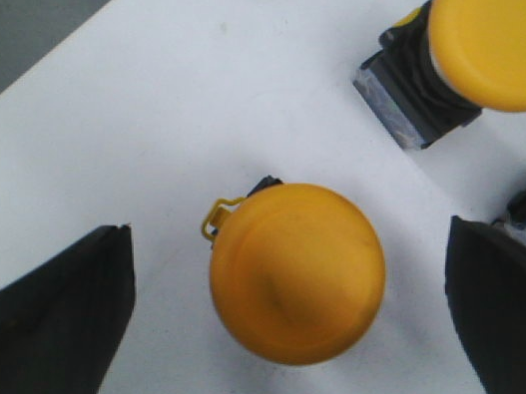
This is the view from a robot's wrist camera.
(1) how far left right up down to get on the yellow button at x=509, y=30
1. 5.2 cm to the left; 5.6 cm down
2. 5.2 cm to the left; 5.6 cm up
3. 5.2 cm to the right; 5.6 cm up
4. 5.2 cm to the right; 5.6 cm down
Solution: 3
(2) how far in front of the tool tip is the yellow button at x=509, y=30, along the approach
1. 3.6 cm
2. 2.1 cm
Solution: 2
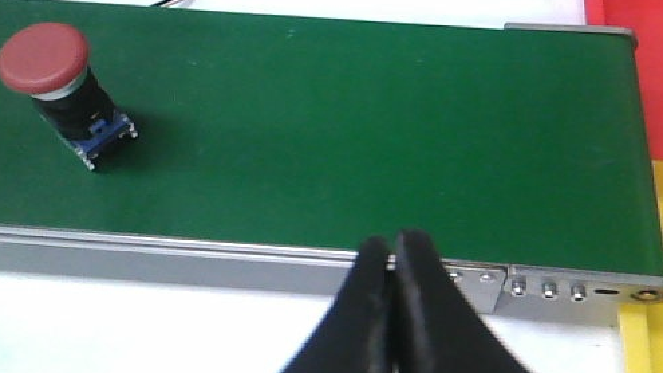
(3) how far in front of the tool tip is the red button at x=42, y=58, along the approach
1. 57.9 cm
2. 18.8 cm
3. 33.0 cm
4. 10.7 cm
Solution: 2
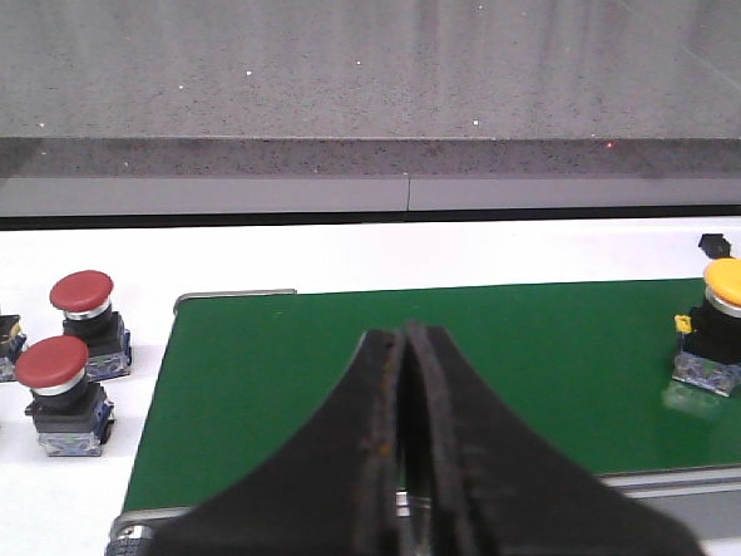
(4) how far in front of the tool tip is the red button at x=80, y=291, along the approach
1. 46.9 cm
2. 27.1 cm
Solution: 2
